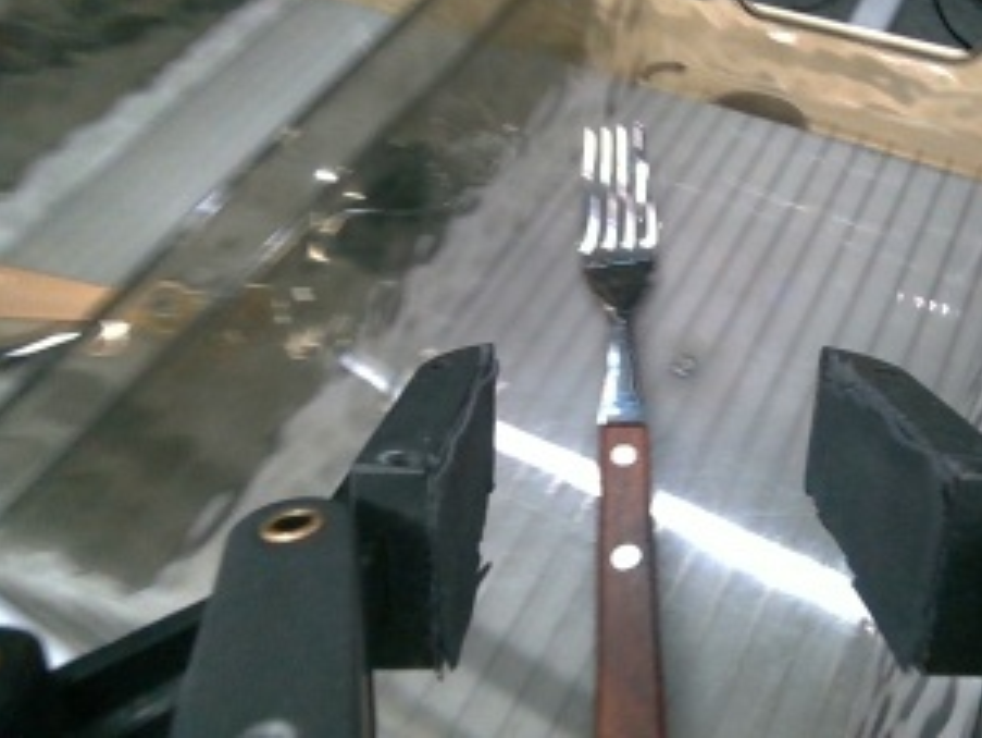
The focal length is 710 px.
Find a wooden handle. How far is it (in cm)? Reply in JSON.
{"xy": [628, 697], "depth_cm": 15.9}
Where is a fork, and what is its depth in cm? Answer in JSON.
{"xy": [621, 210], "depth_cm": 24.6}
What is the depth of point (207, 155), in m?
0.282
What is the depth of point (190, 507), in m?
0.189
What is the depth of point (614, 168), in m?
0.258
